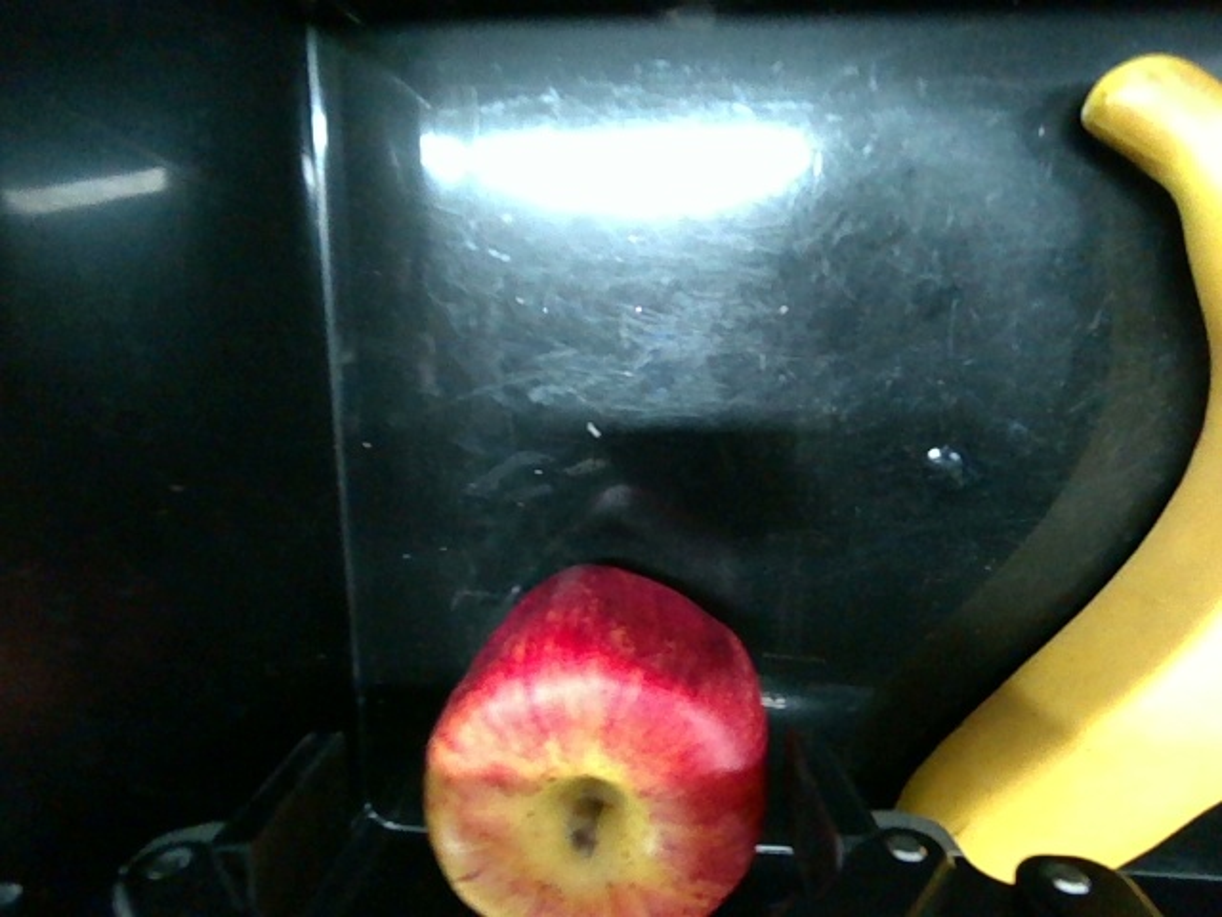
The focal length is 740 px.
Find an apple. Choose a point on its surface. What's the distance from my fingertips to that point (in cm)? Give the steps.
Where the fingertips would meet: at (570, 746), depth: about 16.4 cm
Apple: at (600, 740), depth: about 12.8 cm
Ahead = object depth - fingertip depth = 12.8 - 16.4 = -3.6 cm
Right of the fingertips: about 0.7 cm
Down from the fingertips: about -1.5 cm
Distance = sqrt(ahead^2 + right^2 + down^2) = sqrt((-3.6)^2 + 0.7^2 + (-1.5)^2) = 4.0 cm
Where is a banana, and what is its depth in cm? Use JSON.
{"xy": [1089, 759], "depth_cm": 15.2}
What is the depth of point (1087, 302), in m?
0.166
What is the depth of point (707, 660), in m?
0.144
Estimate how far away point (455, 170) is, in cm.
17.0
